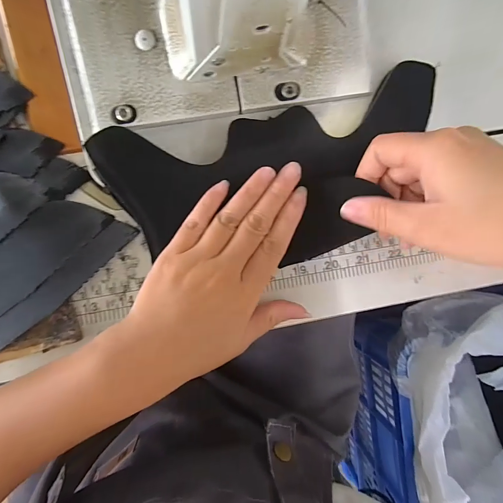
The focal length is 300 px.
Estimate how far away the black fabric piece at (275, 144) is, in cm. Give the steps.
Opposite edges: (87, 156), (434, 79)
Physical size: about 25.2 cm
Size in pixels = sqrt((434 - 87)^2 + (156 - 79)^2) = 355 px
Depth = focal length * physical size / size in pixels = 300 * 25.2 / 355 = 21.3 cm
